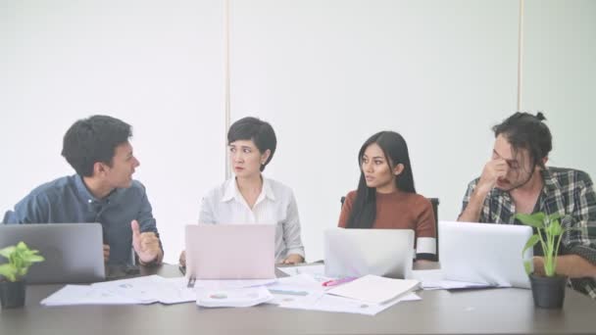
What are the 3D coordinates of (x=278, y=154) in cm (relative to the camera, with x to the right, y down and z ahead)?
(-13, -9, 348)

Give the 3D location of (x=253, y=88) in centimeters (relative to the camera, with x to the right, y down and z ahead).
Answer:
(-30, -54, 347)

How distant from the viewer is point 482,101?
3.52 metres

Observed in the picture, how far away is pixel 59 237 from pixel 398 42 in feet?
8.51

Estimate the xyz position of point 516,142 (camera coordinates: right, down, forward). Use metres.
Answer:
(0.87, -0.10, 2.05)

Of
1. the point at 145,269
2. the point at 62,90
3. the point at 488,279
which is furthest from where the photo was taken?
the point at 62,90

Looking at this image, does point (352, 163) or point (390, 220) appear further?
point (352, 163)

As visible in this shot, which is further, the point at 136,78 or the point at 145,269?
the point at 136,78

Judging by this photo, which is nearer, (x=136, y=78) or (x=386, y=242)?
(x=386, y=242)

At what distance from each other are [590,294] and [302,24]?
7.85 ft

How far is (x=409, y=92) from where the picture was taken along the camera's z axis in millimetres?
3494

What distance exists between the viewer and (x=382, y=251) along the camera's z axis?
1667 mm

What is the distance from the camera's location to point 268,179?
270 cm

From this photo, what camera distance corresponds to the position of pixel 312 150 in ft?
11.5

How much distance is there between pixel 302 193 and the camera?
351 centimetres

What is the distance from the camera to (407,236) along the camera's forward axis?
64.4 inches

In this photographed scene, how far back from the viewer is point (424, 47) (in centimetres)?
348

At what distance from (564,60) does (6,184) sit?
393cm

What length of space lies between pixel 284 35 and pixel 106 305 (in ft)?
8.10

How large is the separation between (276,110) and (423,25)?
3.80ft

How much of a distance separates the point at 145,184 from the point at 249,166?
1.24 metres

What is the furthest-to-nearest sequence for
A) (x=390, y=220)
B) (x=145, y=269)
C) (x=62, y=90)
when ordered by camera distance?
(x=62, y=90), (x=390, y=220), (x=145, y=269)

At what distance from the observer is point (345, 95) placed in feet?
11.4
